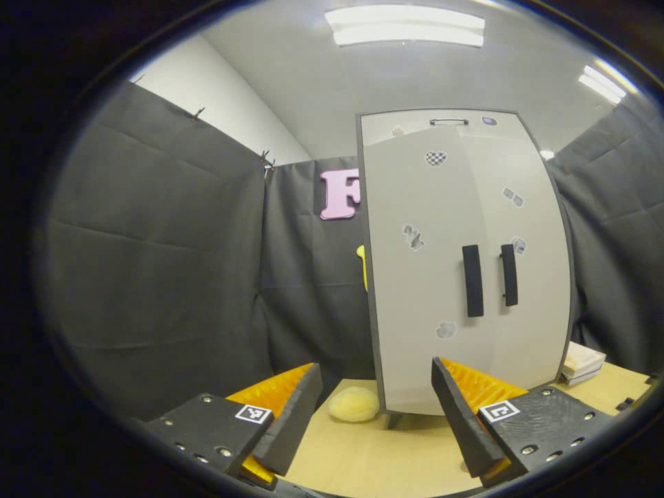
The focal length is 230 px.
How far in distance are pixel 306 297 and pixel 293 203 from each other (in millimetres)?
424

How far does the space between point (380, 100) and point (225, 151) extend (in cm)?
141.6

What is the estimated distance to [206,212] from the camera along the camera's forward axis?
67.0 cm

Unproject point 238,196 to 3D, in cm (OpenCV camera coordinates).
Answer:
(-39.5, -24.4, 84.4)

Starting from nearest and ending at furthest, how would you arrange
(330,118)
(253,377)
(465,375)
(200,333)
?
(465,375) < (200,333) < (253,377) < (330,118)

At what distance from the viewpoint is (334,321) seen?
76.3 centimetres

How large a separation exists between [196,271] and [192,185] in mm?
321

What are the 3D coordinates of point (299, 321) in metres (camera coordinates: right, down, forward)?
(-0.131, 0.305, 0.782)

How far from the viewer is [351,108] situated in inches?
62.45

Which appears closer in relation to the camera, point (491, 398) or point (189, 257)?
point (491, 398)

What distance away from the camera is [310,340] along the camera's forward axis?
76.5 cm

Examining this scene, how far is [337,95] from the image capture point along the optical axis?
1.443m

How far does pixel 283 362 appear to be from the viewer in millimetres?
771

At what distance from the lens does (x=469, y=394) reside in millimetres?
71

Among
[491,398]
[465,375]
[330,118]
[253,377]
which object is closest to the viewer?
[491,398]

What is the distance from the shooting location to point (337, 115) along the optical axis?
1.684m

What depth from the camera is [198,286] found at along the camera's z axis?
59.0 centimetres

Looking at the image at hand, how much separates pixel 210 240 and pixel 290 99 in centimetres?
165.2

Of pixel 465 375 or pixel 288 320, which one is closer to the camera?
pixel 465 375

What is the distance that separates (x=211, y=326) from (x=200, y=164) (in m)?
0.621

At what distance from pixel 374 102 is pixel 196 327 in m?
2.038

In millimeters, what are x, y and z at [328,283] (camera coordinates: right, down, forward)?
(-16, 143, 793)

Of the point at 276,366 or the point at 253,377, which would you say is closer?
the point at 253,377
